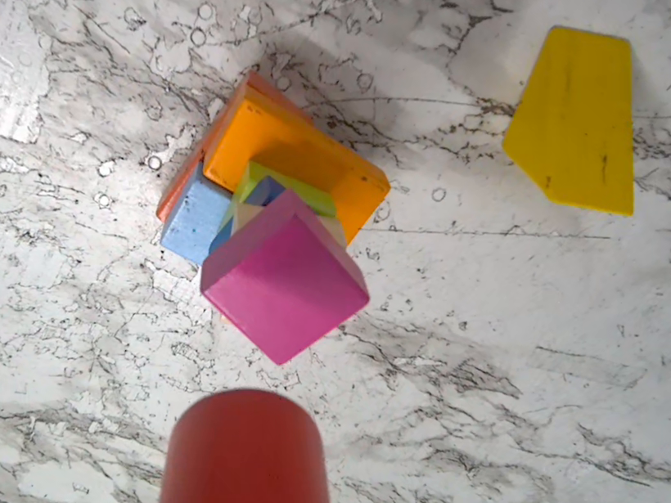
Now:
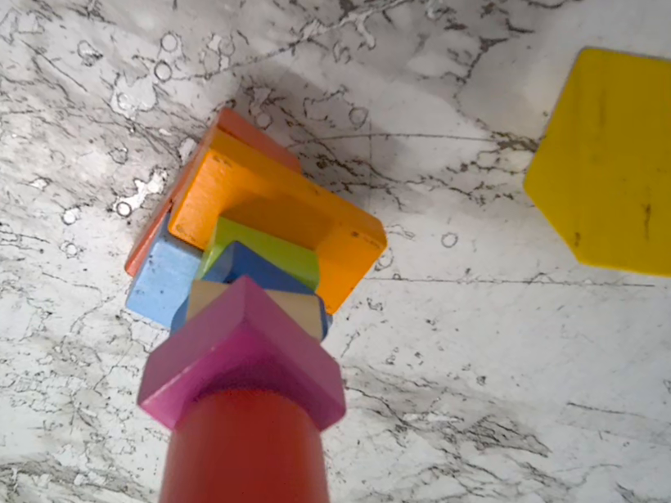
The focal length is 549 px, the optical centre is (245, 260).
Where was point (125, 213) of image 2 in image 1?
[156, 166]
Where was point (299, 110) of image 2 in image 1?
[314, 75]
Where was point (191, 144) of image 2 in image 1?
[219, 103]
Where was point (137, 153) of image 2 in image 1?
[170, 111]
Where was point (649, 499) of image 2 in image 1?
[605, 438]
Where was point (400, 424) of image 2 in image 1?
[390, 368]
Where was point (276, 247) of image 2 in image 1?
[299, 186]
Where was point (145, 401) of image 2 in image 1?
[207, 289]
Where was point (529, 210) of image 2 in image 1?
[507, 168]
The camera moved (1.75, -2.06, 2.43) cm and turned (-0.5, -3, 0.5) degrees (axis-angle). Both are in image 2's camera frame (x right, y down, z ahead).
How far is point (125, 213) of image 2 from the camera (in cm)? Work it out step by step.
In image 1: (156, 166)
Lens distortion: small
Without the rotation = (156, 166) rotated by (0.5, 3, -0.5) degrees = (184, 162)
Parallax in x = 184 − 125 = 59 px
Pixels from centre = 184 − 245 = -61 px
Depth = (focal length × move right − pixels from centre × move ahead) / parallax = (549 × 1.75 − (-61) × 2.43) / 59 = (960.75 − (-148.23)) / 59 = 1108.98 / 59 = 18.8 cm
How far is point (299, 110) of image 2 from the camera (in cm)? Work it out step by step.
In image 1: (314, 75)
Lens distortion: small, but non-square pixels can throw off triangulation
Depth ≈ 16.7 cm
